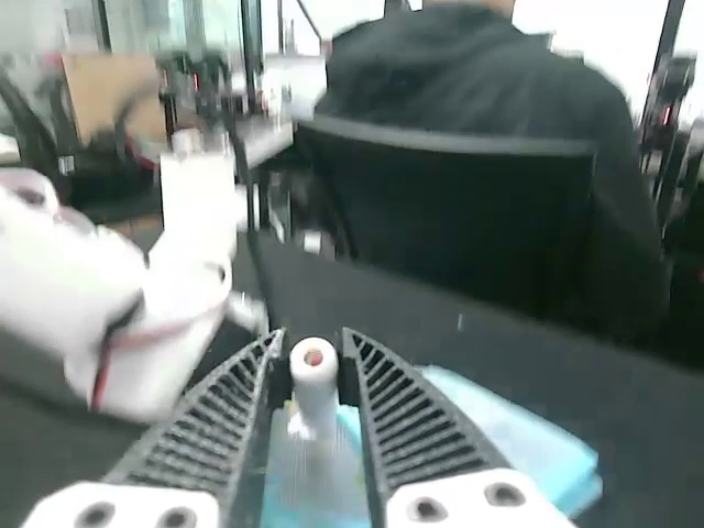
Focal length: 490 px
(1) Let me know the depth of the surface at (426,447).
Options: 3.4 inches | 1.1 inches | 1.9 inches | 6.0 inches
Solution: 3.4 inches
(2) Find the real distance, not the image one, between the surface at (557,117) and the white stick at (314,385).
Options: 31.6 inches | 21.2 inches
Solution: 21.2 inches
(3) depth of the surface at (215,494)
Options: 3.0 inches | 4.7 inches | 7.3 inches
Solution: 3.0 inches
(4) Along the viewing direction, how far away is the white stick at (314,385)?
Options: 4.8 inches | 7.3 inches
Solution: 4.8 inches
(5) Under 37 inches from the camera, the surface at (12,355)?
Options: No | Yes
Solution: Yes
(6) From the surface at (72,455), how far is the surface at (83,448), in inches?
Solution: 0.3 inches
(7) Looking at this photo, what's the depth of the surface at (557,117)?
Options: 107.2 inches | 37.6 inches | 63.5 inches | 22.3 inches
Solution: 22.3 inches
(8) How far is it from the surface at (426,447) over to the surface at (672,345)?
Options: 112.4 inches | 200.9 inches | 62.9 inches
Solution: 62.9 inches
